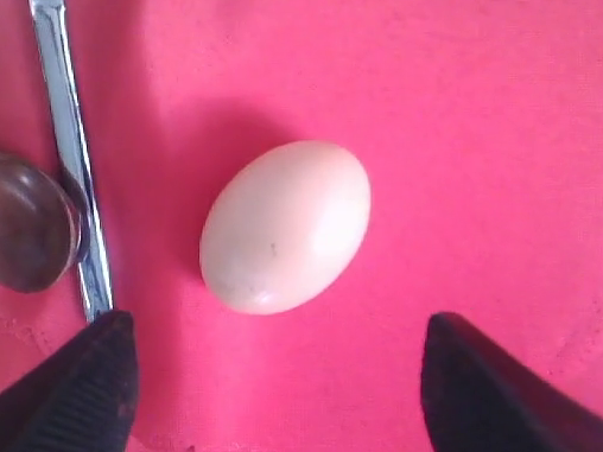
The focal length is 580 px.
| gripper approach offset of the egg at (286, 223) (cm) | 4.3 |
